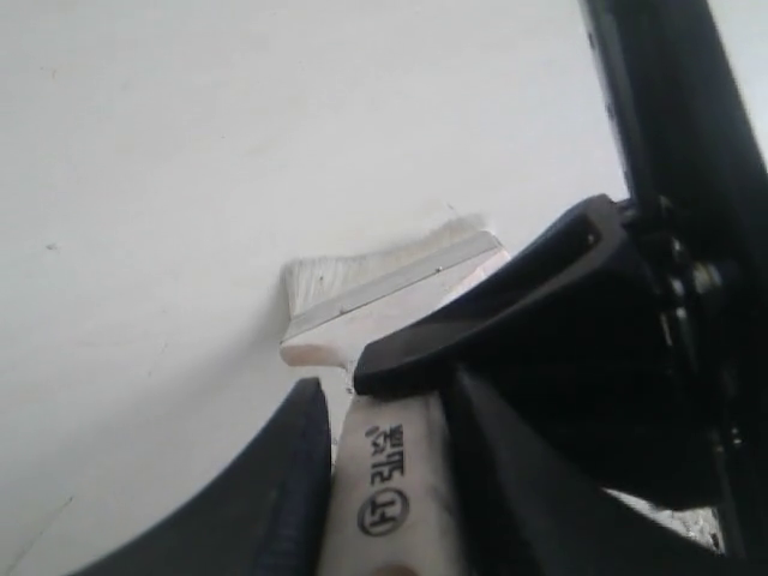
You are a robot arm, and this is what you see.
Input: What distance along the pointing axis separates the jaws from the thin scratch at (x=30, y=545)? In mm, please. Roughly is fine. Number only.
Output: 82
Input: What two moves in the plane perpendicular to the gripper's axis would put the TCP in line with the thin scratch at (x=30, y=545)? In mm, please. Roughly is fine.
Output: left 142, then down 118
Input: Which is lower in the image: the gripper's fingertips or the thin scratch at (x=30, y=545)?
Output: the thin scratch at (x=30, y=545)
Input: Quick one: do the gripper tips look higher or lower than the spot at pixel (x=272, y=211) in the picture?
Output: lower
